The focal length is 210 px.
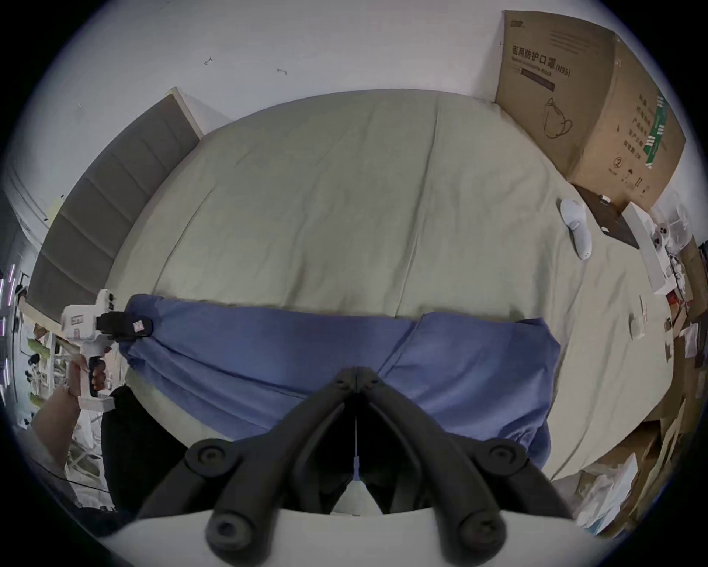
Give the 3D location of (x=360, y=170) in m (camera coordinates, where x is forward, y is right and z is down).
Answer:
(0.349, 0.012, -0.208)

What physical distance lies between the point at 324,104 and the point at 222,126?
0.666m

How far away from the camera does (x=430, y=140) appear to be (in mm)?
378

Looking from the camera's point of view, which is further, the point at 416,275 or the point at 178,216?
the point at 178,216

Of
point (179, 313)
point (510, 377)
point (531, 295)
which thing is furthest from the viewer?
point (179, 313)

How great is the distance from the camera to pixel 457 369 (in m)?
0.190

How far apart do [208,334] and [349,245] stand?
24.1 cm

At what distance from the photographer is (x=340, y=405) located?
7.1cm

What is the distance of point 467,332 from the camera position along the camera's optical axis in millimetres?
204

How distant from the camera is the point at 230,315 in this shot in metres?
0.258

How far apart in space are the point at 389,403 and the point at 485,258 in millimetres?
252

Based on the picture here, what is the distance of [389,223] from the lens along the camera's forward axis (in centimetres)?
28.7

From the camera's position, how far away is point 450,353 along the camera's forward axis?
7.78 inches

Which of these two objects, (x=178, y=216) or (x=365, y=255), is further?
(x=178, y=216)

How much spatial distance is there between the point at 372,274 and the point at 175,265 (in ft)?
1.302

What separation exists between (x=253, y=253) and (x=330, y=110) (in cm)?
57.8

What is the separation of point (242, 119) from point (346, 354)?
3.763ft

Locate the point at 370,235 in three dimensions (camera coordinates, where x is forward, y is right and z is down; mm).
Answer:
(283, 23, -66)

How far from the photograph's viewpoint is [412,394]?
0.186 m

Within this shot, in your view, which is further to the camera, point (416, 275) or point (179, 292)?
point (179, 292)

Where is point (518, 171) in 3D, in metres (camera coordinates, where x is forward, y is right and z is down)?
(0.317, 0.355, -0.243)

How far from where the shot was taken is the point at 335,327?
0.231m

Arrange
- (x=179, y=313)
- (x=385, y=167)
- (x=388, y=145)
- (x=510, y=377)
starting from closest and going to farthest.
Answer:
(x=510, y=377), (x=179, y=313), (x=385, y=167), (x=388, y=145)
